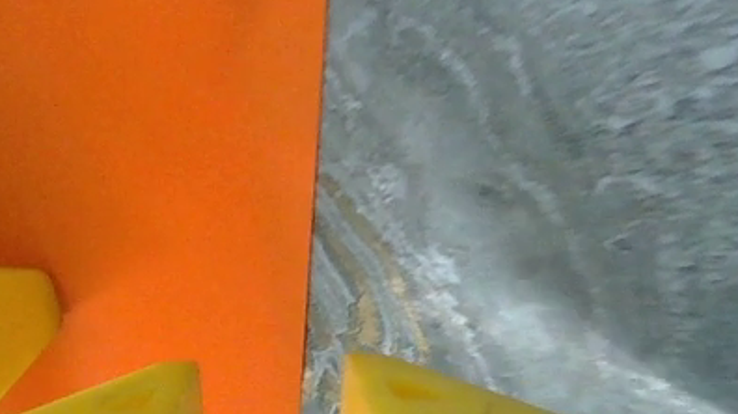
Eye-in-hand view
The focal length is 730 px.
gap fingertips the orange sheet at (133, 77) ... 7.2 centimetres
